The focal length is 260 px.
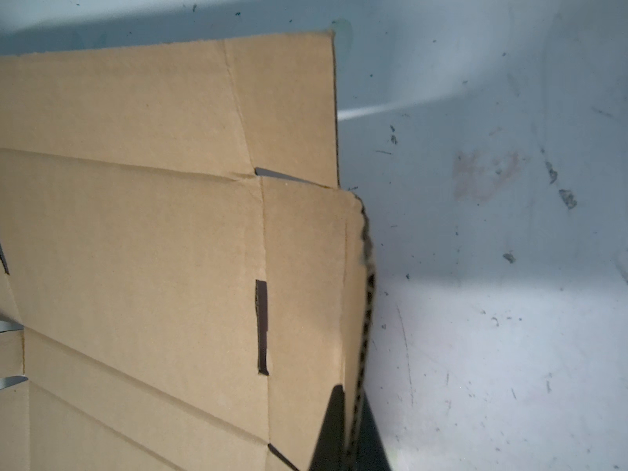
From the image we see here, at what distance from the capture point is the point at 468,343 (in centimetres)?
12.2

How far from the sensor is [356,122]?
0.140m

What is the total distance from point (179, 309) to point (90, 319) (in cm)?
8.6

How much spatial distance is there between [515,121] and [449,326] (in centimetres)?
9.5

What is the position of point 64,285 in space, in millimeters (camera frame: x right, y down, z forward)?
(-171, 33, 205)

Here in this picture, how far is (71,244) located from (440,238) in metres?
0.229

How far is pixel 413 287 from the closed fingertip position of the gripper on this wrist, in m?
0.065

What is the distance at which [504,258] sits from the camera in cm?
11.4

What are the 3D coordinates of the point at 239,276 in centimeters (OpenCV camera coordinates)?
(-3.7, 2.0, 14.1)

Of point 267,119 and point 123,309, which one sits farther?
point 123,309

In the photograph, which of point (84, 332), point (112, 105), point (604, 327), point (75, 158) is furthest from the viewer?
point (84, 332)

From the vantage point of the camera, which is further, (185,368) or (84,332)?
(84,332)

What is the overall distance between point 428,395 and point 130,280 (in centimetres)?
18.3

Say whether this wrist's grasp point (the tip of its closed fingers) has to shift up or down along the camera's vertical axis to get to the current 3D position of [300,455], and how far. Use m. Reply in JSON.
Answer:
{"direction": "down", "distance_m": 0.062}

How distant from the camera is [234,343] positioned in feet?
0.494

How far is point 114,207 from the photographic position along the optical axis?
0.550 feet

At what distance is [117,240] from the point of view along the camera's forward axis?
0.563 ft

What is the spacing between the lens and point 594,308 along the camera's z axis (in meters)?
0.100

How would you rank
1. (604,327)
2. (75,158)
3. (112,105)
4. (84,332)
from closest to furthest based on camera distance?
(604,327) < (112,105) < (75,158) < (84,332)

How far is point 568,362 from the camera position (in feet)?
0.343

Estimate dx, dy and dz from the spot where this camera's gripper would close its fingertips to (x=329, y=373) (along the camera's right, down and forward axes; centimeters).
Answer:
(-0.2, 1.1, 4.0)

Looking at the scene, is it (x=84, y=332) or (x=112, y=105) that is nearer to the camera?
(x=112, y=105)

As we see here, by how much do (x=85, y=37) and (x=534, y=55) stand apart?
29.2 cm

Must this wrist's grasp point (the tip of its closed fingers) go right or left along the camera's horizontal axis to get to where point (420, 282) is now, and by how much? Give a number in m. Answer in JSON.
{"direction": "right", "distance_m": 0.045}

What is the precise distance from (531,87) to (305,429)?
7.55 inches

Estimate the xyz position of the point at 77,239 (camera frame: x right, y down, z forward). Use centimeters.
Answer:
(-14.9, 0.3, 18.8)

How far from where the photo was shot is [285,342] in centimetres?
14.1
